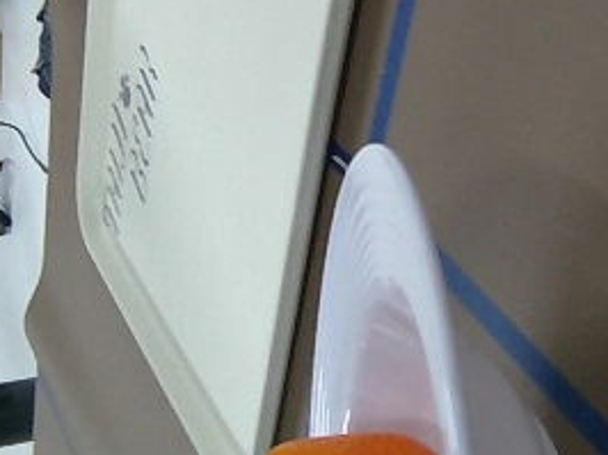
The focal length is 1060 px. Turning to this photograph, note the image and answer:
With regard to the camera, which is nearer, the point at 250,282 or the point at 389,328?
the point at 389,328

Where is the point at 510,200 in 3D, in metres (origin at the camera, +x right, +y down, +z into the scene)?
(0.060, -0.008, 0.304)

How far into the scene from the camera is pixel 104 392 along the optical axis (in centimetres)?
70.3

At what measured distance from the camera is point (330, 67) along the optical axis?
37.6cm

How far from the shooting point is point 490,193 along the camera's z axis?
0.31 metres

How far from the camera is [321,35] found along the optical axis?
36.9 cm

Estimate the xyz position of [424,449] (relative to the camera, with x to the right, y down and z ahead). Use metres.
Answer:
(0.024, 0.044, 0.208)

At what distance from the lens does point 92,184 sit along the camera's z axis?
0.67 metres

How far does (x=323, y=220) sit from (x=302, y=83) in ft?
0.18

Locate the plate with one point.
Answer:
(403, 325)

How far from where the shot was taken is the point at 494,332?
0.32m

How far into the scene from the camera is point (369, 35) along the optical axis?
0.37 m

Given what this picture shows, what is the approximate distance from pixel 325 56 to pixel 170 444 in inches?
11.79

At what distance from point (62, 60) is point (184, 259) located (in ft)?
0.77

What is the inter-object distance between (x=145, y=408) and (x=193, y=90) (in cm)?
21.0

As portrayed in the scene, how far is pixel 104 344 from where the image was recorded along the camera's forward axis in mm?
693

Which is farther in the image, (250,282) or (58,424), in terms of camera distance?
(58,424)

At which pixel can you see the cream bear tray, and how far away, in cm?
(229, 3), 46.6 cm

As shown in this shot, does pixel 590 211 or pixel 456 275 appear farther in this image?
pixel 456 275
